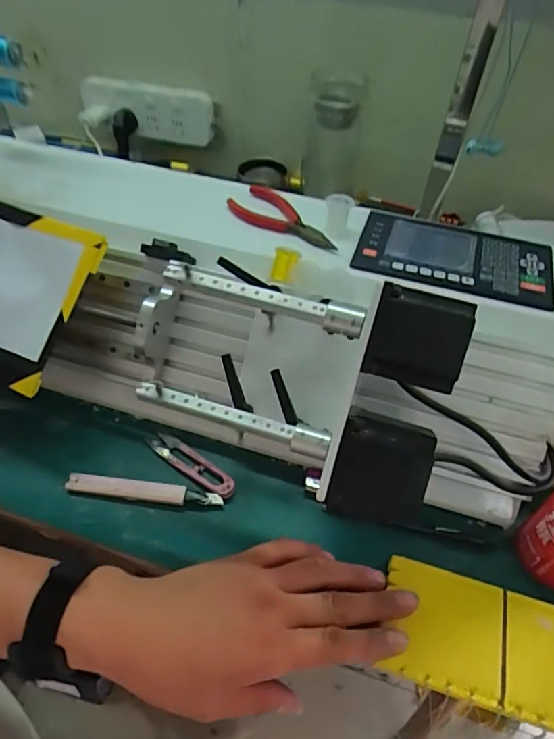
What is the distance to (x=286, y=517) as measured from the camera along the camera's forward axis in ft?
1.397

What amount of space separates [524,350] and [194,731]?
44.0 centimetres

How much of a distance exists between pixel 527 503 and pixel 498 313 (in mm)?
154

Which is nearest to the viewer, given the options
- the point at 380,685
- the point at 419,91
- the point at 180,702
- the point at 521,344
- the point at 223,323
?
the point at 180,702

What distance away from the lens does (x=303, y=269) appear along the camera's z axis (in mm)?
428

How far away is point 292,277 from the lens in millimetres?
428

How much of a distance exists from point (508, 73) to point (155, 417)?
0.445m

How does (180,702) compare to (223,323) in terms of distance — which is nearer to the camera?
(180,702)

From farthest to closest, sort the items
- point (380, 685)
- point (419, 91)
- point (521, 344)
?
point (380, 685) > point (419, 91) > point (521, 344)

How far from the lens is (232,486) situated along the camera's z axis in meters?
0.433

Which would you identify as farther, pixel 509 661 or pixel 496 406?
pixel 496 406

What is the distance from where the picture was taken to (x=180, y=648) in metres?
0.318

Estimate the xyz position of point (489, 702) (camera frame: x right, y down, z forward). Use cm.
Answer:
(14.2, 22.2, 33.7)

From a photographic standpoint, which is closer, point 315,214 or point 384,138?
point 315,214

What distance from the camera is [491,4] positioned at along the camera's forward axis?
1.407 feet

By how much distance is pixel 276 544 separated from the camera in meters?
0.386

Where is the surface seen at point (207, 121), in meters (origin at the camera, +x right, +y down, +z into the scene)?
(-0.098, -0.349, 0.710)

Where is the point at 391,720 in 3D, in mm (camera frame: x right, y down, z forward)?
(217, 666, 957)

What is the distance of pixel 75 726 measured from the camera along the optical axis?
45.4 cm

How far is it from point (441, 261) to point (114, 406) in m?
0.339

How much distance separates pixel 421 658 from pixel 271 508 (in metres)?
0.155

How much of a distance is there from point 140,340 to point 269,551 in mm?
195

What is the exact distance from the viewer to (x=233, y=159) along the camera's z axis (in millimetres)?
754
